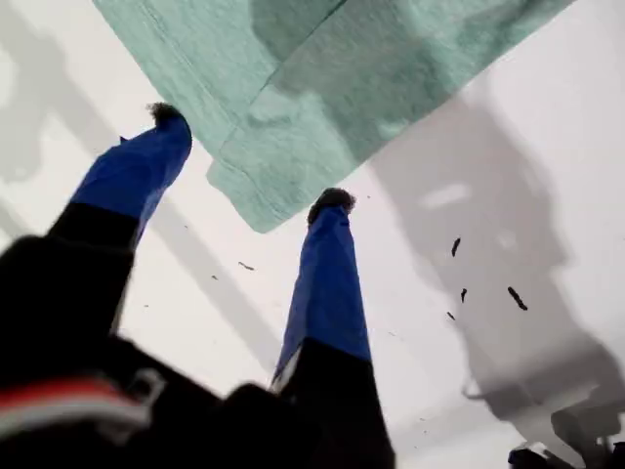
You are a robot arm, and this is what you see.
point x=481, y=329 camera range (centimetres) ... 25.0
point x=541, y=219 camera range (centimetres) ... 20.4
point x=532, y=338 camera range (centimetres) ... 24.2
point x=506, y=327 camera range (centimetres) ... 24.4
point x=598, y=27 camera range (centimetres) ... 15.8
